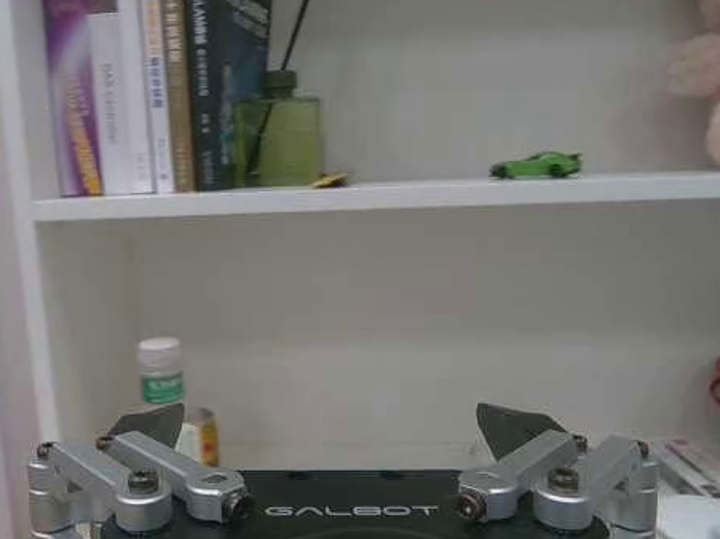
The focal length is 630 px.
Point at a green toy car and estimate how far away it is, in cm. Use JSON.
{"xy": [535, 165], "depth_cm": 58.0}
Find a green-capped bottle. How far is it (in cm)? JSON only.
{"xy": [160, 373], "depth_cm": 59.8}
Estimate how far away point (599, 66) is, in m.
0.725
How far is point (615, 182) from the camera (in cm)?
51.9
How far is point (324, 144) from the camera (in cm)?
76.6
